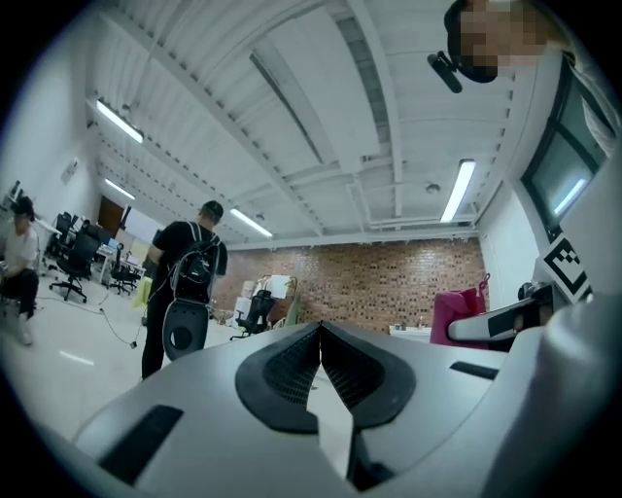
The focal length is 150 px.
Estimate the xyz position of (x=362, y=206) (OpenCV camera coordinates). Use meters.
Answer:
(0.856, -0.785, 2.581)

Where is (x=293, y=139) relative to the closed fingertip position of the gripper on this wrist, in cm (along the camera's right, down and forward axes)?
(-29.3, -149.5, 154.3)

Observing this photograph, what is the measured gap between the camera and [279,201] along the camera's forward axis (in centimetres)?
292.1

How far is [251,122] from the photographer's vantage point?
1.431 meters

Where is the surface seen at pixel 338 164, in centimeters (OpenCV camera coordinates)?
(33.2, -121.8, 193.1)

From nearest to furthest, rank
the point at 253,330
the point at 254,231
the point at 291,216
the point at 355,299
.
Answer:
the point at 253,330, the point at 355,299, the point at 291,216, the point at 254,231

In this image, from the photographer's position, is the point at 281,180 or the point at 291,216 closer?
the point at 281,180

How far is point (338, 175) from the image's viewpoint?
2.125 m

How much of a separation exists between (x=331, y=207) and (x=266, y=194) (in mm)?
1331

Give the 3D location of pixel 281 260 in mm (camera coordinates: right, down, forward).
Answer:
(-929, 302, 3899)

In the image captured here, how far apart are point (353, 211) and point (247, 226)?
3.132 meters

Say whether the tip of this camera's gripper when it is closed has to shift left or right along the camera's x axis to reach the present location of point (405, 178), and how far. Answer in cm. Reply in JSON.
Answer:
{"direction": "right", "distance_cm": 134.3}

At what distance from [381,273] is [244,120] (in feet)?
10.733

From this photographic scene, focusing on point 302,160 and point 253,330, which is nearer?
point 302,160

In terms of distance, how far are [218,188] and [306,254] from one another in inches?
100.52

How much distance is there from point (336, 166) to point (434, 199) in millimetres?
1790

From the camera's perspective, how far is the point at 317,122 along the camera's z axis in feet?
3.847

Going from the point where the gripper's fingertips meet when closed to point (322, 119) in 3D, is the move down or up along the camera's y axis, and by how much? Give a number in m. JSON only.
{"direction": "up", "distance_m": 1.284}

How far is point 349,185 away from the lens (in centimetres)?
183.6

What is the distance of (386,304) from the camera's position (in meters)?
2.374

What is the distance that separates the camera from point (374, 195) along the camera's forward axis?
7.731 feet

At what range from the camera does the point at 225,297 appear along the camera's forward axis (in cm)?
435.9

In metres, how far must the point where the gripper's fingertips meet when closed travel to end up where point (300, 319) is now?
3.229

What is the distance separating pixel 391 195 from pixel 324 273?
205.3 centimetres

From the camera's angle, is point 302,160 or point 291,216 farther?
point 291,216

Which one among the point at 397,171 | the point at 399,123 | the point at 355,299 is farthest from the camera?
the point at 355,299

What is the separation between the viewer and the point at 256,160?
71.80 inches
